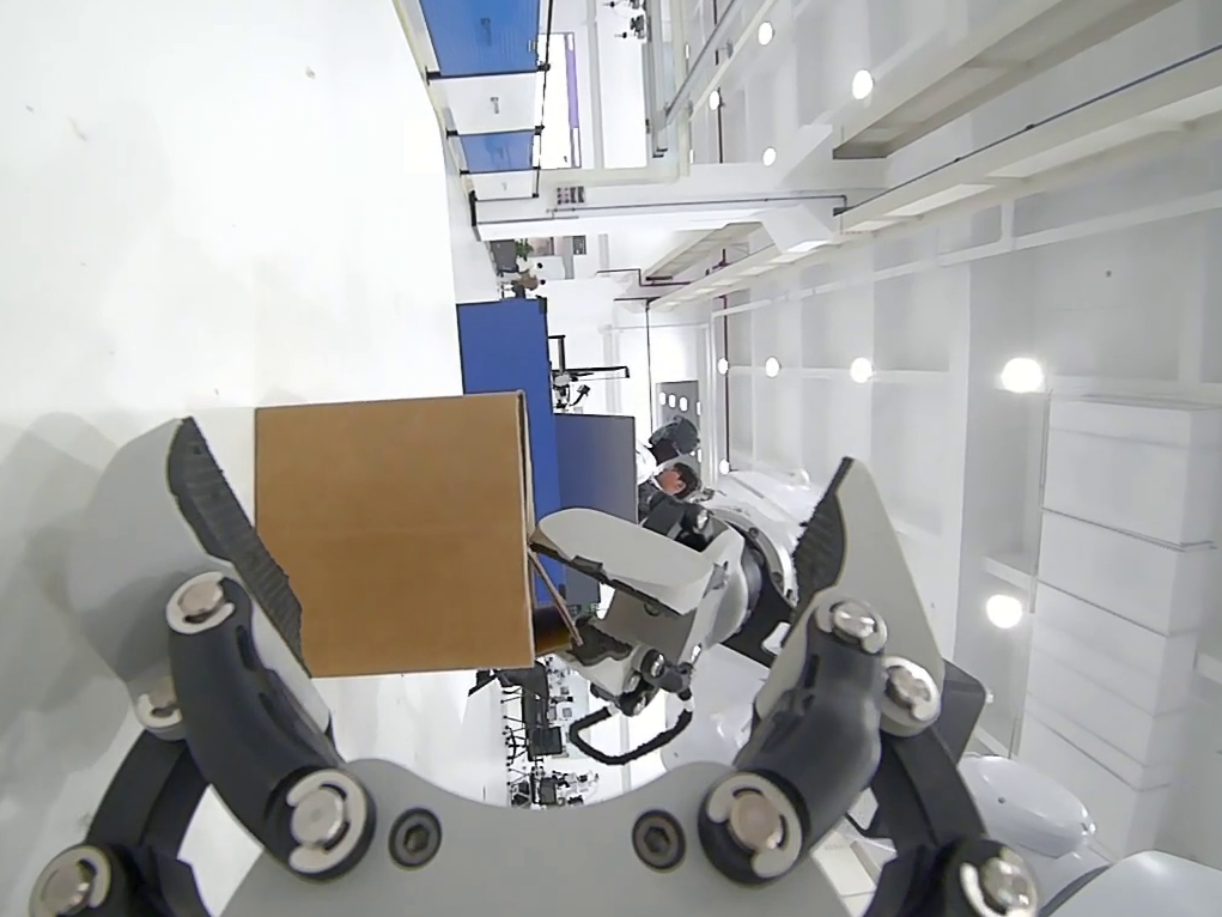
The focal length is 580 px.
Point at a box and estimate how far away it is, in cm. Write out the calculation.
Position in the image: (395, 511)
Edge pixels: (388, 401), (402, 672)
Size in pixels = √((402 − 388)² + (672 − 401)²) = 271 px
Actual size ≈ 8.1 cm
Depth = focal length × actual size ÷ size in pixels = 580 × 8.1 ÷ 271 = 17.3 cm
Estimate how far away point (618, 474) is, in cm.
122.5
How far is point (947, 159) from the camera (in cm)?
470.1
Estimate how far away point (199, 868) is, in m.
0.127
